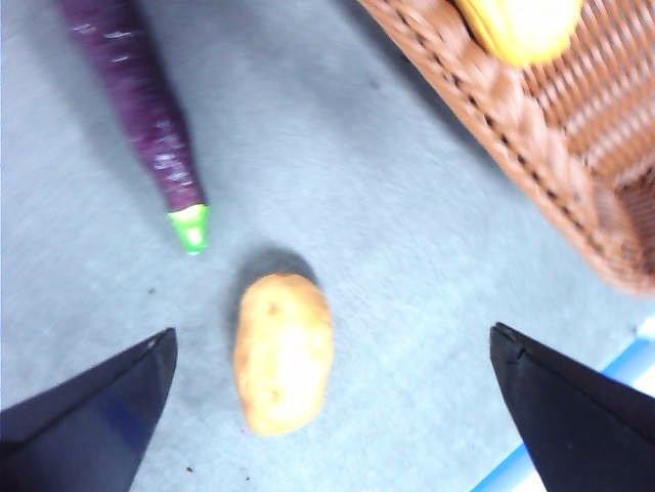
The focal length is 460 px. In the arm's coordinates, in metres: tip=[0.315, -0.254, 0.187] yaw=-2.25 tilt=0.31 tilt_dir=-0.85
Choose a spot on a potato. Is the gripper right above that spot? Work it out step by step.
Potato: pixel (285, 345)
Spot straight below the gripper: (321, 272)
Offset right in the image ~ -0.022 m
Offset up in the image ~ -0.035 m
Image right, in the arm's axes = (cos(yaw), sin(yaw)) = (cos(-2.25), sin(-2.25)) = (-0.628, -0.778)
Image up, in the arm's axes = (-sin(yaw), cos(yaw)) = (0.778, -0.628)
Move = offset right * image right + offset up * image up = -0.022 * (-0.628, -0.778) + (-0.035) * (0.778, -0.628) = (-0.013, 0.039) m
Goal = tip + move = (0.315, -0.254) + (-0.013, 0.039) = (0.302, -0.215) m
Length of the move = sqrt((-0.013)**2 + 0.039**2) = 0.041 m
Lined up (within 0.02 m)? 0.041 >= 0.02, so no
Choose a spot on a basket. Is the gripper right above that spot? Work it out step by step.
Basket: pixel (567, 123)
Spot straight below the gripper: (321, 272)
Offset right in the image ~ 0.157 m
Offset up in the image ~ 0.096 m
Image right, in the arm's axes = (cos(yaw), sin(yaw)) = (cos(-2.25), sin(-2.25)) = (-0.628, -0.778)
Image up, in the arm's axes = (-sin(yaw), cos(yaw)) = (0.778, -0.628)
Move = offset right * image right + offset up * image up = 0.157 * (-0.628, -0.778) + 0.096 * (0.778, -0.628) = (-0.024, -0.182) m
Goal = tip + move = (0.315, -0.254) + (-0.024, -0.182) = (0.291, -0.436) m
Length of the move = sqrt((-0.024)**2 + (-0.182)**2) = 0.184 m
Lined up (within 0.02 m)? 0.184 >= 0.02, so no
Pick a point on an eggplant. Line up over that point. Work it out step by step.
Eggplant: pixel (110, 30)
Spot straight below the gripper: (321, 272)
Offset right in the image ~ -0.114 m
Offset up in the image ~ 0.140 m
Image right, in the arm's axes = (cos(yaw), sin(yaw)) = (cos(-2.25), sin(-2.25)) = (-0.628, -0.778)
Image up, in the arm's axes = (-sin(yaw), cos(yaw)) = (0.778, -0.628)
Move = offset right * image right + offset up * image up = -0.114 * (-0.628, -0.778) + 0.140 * (0.778, -0.628) = (0.181, 0.001) m
Goal = tip + move = (0.315, -0.254) + (0.181, 0.001) = (0.496, -0.253) m
Length of the move = sqrt(0.181**2 + 0.001**2) = 0.181 m
Lined up before the move (within 0.02 m)? 0.181 >= 0.02, so no
